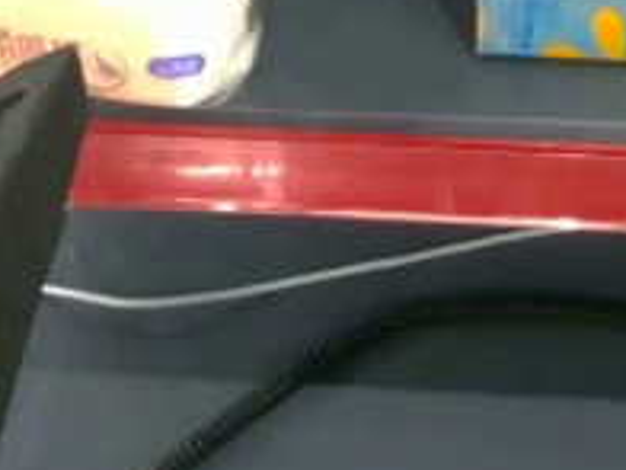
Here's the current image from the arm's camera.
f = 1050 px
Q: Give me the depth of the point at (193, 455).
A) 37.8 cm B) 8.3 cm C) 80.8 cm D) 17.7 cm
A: C) 80.8 cm
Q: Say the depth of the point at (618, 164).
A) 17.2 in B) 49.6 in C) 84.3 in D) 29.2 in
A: A) 17.2 in
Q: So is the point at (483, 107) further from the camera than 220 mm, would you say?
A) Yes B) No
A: A) Yes
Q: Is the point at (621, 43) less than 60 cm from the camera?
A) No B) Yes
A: B) Yes
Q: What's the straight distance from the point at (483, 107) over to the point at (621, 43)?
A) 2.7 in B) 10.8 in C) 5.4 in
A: A) 2.7 in
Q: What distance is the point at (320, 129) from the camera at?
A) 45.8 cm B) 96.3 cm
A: A) 45.8 cm
